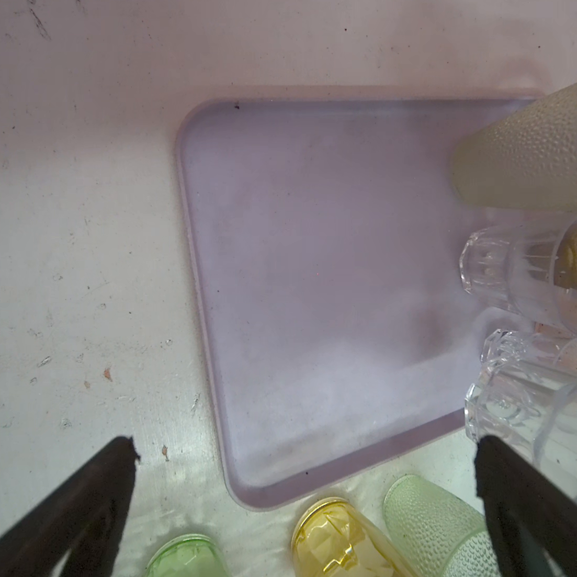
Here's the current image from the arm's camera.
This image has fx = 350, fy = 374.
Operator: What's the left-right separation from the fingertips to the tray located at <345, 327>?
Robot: Lining my fingers up with the tray located at <345, 327> takes a sideways move of 3.4cm right.
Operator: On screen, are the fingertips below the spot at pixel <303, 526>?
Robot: No.
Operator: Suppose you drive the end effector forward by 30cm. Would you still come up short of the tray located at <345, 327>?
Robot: no
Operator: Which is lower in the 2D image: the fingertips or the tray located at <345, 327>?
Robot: The fingertips are lower in the 2D image.
